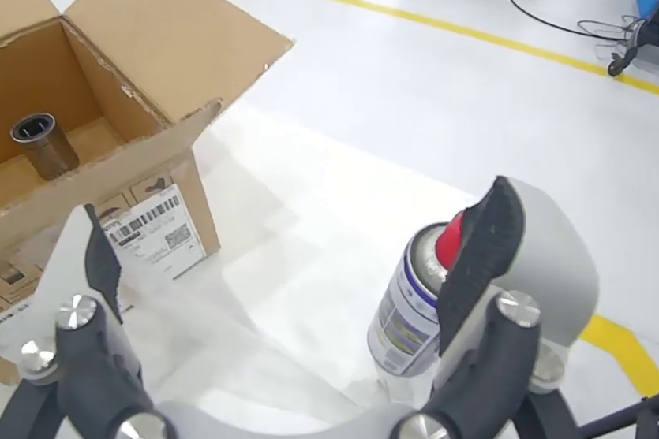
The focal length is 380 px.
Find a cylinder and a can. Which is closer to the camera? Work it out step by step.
Cylinder: pixel (43, 146), depth ≈ 43.8 cm
Can: pixel (407, 310), depth ≈ 25.6 cm
Compare the depths: 25.6 < 43.8
Closer to the camera: can
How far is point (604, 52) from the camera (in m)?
2.00
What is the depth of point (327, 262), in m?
0.41
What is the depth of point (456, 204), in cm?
45.8
